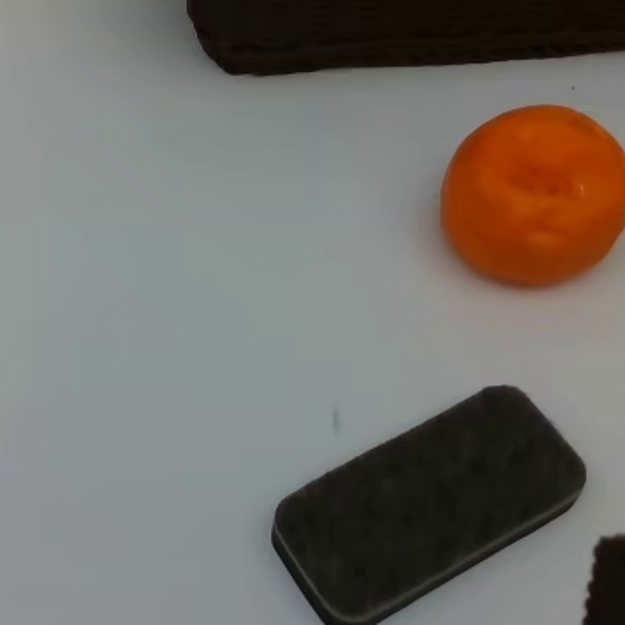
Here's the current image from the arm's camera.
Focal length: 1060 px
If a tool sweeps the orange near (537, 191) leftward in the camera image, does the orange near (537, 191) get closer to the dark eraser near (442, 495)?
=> Yes
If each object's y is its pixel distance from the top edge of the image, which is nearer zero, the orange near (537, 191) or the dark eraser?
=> The orange
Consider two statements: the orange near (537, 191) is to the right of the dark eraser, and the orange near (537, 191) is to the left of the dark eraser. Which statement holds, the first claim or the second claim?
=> The first claim
